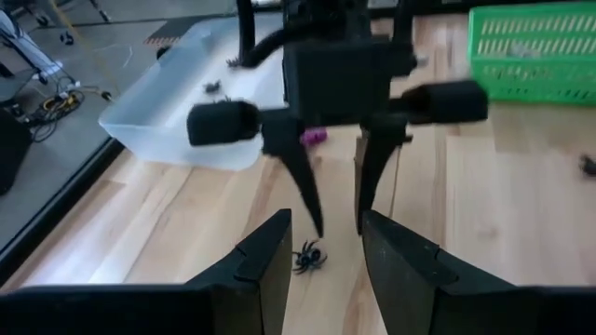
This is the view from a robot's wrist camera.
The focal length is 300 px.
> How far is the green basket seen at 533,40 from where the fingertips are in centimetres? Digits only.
39.8
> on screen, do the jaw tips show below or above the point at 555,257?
Above
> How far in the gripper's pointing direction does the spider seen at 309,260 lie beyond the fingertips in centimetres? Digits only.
11.3
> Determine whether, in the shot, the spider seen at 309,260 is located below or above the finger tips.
Below
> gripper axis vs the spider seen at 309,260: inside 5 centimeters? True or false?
False
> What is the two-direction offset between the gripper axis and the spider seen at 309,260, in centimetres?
left 0.3, then down 10.0
